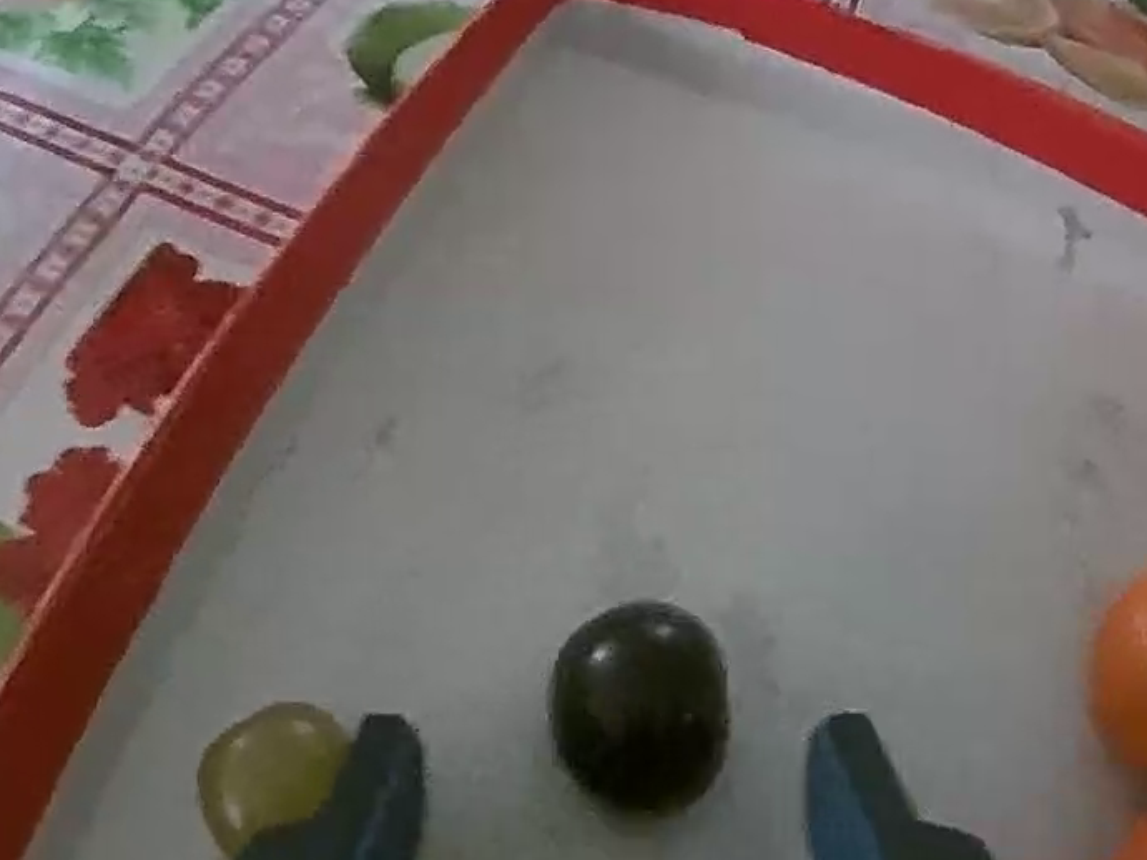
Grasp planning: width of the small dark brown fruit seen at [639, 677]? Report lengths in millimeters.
approx. 23 mm
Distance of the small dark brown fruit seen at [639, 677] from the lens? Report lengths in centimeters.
approx. 12.7 cm
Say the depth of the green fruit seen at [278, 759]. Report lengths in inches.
approx. 4.6 in
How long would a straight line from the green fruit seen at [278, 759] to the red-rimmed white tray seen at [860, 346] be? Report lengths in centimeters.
approx. 12.4 cm
